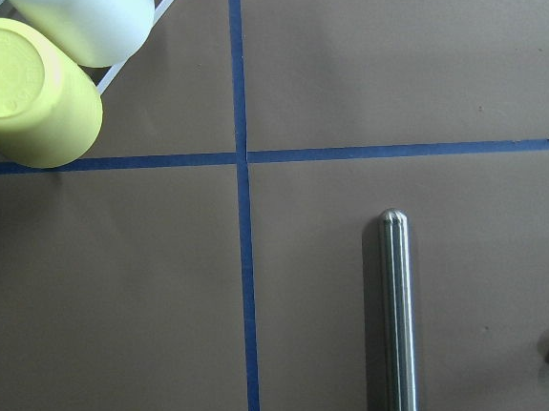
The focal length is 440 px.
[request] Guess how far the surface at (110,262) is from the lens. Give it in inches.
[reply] 14.6 in
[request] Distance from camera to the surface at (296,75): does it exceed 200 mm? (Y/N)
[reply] Y
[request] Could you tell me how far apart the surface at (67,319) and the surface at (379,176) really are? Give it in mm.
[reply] 291 mm
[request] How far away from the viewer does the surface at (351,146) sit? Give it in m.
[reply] 0.378 m
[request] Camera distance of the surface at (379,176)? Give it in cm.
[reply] 38.0 cm
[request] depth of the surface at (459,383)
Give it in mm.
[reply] 394 mm
